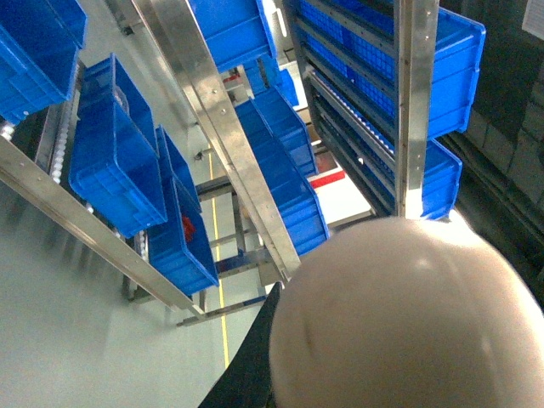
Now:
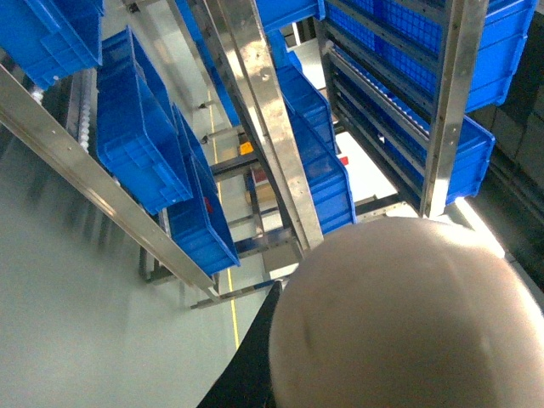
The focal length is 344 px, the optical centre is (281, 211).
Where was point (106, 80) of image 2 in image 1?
[88, 107]
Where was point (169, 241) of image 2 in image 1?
[145, 264]
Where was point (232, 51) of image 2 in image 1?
[189, 88]
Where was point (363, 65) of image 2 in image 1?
[338, 89]
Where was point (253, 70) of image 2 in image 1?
[211, 105]
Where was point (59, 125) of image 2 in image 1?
[26, 157]
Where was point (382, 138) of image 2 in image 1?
[360, 160]
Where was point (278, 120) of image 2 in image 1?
[240, 150]
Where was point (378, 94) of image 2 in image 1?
[353, 118]
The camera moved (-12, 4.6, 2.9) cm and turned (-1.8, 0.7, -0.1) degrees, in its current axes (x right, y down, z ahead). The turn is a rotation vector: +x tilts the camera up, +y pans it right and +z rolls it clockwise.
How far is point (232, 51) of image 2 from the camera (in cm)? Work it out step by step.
Match in image 1: (189, 88)
Lens distortion: small
Corrected for the turn = (189, 88) rotated by (1.8, -0.7, 0.1) degrees = (184, 75)
Parallax in x = 184 - 232 = -48 px
Pixels from centre = 184 - 281 = -97 px
Depth = (focal length × move right - pixels from centre × move ahead) / parallax = (344 × (-12) - (-97) × 2.9) / (-48) = (-4128 - (-281.3)) / (-48) = -3846.7 / (-48) = 80.1 cm
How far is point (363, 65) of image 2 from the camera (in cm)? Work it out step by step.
Match in image 1: (338, 89)
Lens distortion: small
Corrected for the turn = (338, 89) rotated by (1.8, -0.7, 0.1) degrees = (335, 77)
Parallax in x = 335 - 363 = -28 px
Pixels from centre = 335 - 281 = 54 px
Depth = (focal length × move right - pixels from centre × move ahead) / parallax = (344 × (-12) - 54 × 2.9) / (-28) = (-4128 - 156.6) / (-28) = -4284.6 / (-28) = 153.0 cm
